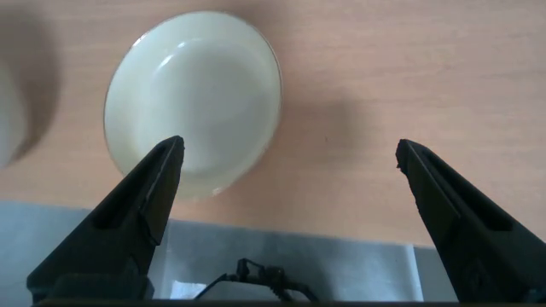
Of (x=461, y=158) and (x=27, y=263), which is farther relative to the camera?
(x=27, y=263)

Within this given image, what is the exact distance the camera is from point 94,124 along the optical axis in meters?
0.275

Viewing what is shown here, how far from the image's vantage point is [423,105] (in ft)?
0.661

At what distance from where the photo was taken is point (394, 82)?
0.686ft

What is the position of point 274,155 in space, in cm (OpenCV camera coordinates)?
(0.2, 0.2, 22.2)

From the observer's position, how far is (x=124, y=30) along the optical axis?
0.277m

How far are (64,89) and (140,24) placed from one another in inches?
4.23

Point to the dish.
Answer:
(196,97)

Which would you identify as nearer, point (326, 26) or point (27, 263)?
point (326, 26)

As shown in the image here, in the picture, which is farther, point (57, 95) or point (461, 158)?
point (57, 95)

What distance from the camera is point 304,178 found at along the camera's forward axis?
0.215 metres

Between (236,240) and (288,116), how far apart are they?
0.871 metres

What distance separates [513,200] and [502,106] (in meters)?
0.063

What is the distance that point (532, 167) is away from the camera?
0.583ft

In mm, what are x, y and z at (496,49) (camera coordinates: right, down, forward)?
(158, -73, 194)

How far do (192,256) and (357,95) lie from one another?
0.990 meters

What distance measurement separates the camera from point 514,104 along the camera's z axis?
0.611ft

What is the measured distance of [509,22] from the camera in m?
0.194
